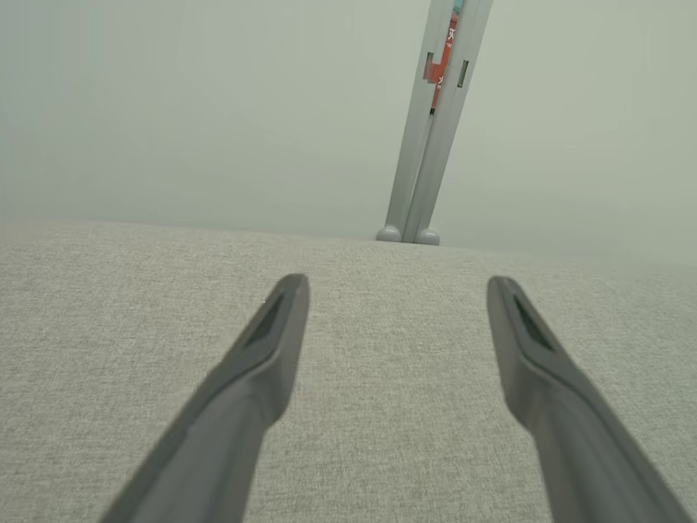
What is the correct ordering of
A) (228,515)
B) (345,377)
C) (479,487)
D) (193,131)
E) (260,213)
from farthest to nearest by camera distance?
1. (260,213)
2. (193,131)
3. (345,377)
4. (479,487)
5. (228,515)

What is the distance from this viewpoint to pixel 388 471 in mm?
201

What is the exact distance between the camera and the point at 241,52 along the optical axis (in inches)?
22.82

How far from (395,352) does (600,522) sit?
0.22 meters

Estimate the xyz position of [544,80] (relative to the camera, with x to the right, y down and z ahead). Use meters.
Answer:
(0.285, -0.262, 0.628)

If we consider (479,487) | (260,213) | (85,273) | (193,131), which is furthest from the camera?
(260,213)

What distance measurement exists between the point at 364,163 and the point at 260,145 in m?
0.15

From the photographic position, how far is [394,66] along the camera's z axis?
1.976 feet

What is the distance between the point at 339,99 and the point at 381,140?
0.08m

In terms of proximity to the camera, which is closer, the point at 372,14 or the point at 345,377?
the point at 345,377

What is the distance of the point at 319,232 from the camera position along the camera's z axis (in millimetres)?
720

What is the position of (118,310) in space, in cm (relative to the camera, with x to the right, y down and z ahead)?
(-13.3, 2.9, 27.3)

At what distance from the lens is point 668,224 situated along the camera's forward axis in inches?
30.80

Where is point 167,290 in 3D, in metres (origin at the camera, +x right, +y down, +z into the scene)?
(-0.113, 0.018, 0.296)

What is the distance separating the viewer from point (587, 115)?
0.66 meters

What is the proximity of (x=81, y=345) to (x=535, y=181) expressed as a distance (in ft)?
2.19

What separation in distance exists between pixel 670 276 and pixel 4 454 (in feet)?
1.77

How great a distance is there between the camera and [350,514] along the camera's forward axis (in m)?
0.18

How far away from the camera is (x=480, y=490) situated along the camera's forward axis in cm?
19.8

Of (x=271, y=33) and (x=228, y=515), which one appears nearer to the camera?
(x=228, y=515)

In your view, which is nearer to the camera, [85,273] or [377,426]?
[377,426]

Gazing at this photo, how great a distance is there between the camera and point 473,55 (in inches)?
23.70

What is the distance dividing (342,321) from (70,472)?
6.18 inches
